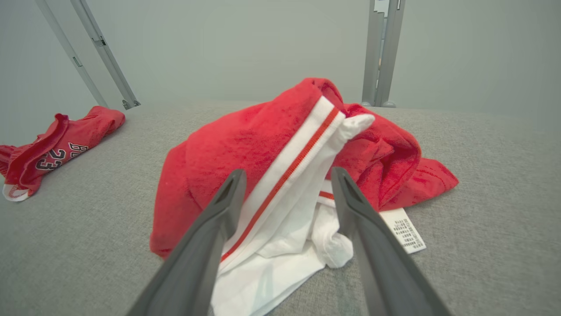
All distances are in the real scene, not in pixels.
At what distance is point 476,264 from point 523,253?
3.6 cm

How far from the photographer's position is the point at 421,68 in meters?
0.543

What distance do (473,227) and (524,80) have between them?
57.1cm

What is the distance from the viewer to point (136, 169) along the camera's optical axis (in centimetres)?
27.9

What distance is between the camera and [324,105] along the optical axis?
0.392 ft

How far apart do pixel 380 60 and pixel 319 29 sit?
0.587ft

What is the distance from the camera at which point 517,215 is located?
0.162 metres

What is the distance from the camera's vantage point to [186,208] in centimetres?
14.0

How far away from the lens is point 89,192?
0.849 feet

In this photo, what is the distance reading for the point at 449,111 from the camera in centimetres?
31.9

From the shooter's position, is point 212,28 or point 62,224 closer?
point 62,224

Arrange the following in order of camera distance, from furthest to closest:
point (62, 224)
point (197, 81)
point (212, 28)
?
point (197, 81) → point (212, 28) → point (62, 224)

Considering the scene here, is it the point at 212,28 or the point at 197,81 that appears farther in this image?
the point at 197,81

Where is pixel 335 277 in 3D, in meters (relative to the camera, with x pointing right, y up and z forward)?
(0.036, -0.080, 0.148)

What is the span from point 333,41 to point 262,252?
578mm

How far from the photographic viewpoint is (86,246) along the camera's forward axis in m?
0.198

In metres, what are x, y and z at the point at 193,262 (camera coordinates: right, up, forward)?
(-0.027, -0.031, 0.064)

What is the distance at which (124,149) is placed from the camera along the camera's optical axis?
1.082 ft

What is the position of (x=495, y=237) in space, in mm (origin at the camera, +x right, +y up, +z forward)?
(153, -56, 152)

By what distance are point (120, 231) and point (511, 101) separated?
804mm

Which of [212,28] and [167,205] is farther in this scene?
[212,28]

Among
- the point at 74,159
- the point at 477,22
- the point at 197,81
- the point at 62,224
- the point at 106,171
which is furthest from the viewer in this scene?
the point at 197,81

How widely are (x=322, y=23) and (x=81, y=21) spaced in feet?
2.946
